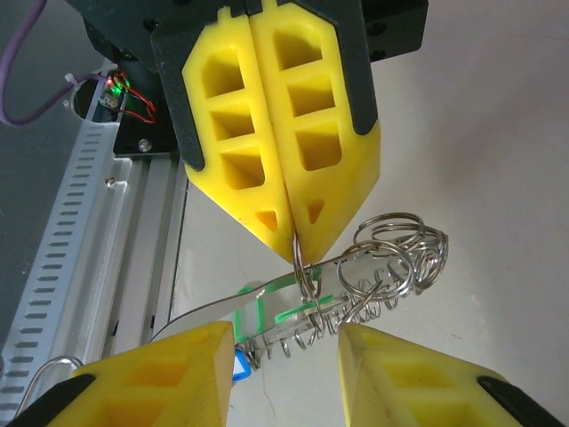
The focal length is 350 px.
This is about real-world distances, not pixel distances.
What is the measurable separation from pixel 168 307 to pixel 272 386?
10.5 centimetres

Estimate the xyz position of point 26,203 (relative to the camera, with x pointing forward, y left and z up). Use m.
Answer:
(0.342, 0.254, 0.010)

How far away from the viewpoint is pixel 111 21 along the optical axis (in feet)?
0.332

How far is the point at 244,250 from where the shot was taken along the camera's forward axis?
31.1 cm

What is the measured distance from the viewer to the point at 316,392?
25.4cm

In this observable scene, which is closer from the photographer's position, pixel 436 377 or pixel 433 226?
pixel 436 377

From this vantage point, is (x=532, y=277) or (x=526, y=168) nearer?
(x=532, y=277)

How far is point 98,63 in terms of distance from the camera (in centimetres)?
43.9

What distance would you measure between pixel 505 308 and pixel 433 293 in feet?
0.186

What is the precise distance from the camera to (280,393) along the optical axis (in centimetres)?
25.4

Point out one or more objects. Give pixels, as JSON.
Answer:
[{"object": "keyring", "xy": [400, 253]}]

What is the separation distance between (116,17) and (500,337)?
31.4 centimetres

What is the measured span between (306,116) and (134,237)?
0.279 metres

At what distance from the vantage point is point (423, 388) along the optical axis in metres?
0.062

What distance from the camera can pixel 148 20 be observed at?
102mm

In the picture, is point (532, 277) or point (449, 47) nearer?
point (532, 277)

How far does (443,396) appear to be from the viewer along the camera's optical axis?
0.059 metres

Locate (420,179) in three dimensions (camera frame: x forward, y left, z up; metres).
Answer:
(0.341, -0.135, 0.033)
